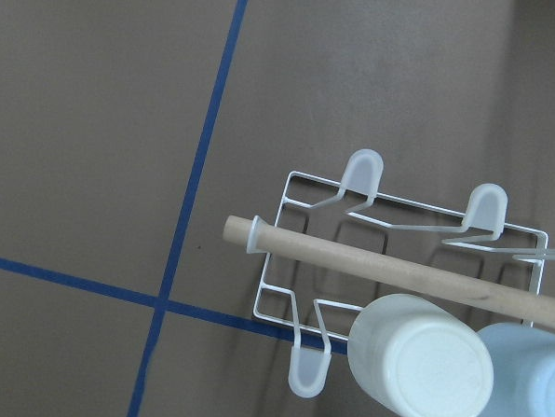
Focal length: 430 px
Operator: Depth-wise, which is further back, the spot at 521,374 or the spot at 441,18?
Robot: The spot at 441,18
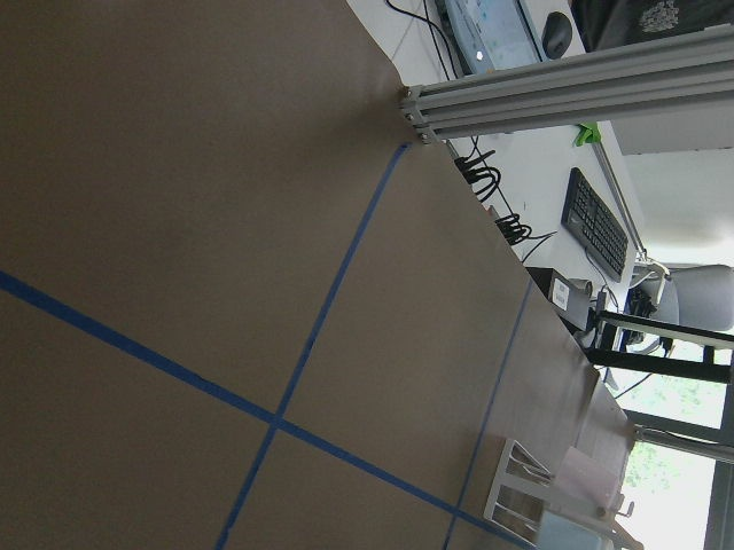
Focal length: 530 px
Operator: Depth-wise, which is further back, the spot at 537,267 or the spot at 431,377?
Robot: The spot at 537,267
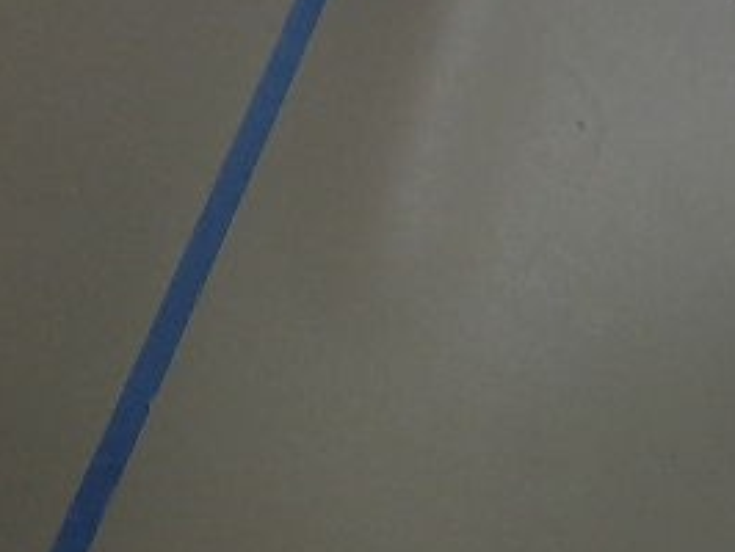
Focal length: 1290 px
Operator: Depth-wise, which is further back, the spot at 529,487 or the spot at 51,476?
Robot: The spot at 529,487
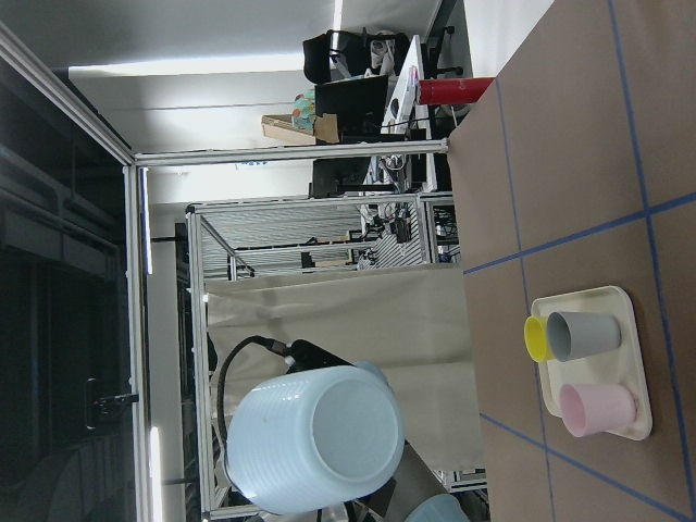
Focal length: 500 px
Operator: Depth-wise, which is further back, the spot at 546,498 or the spot at 616,482?
Robot: The spot at 546,498
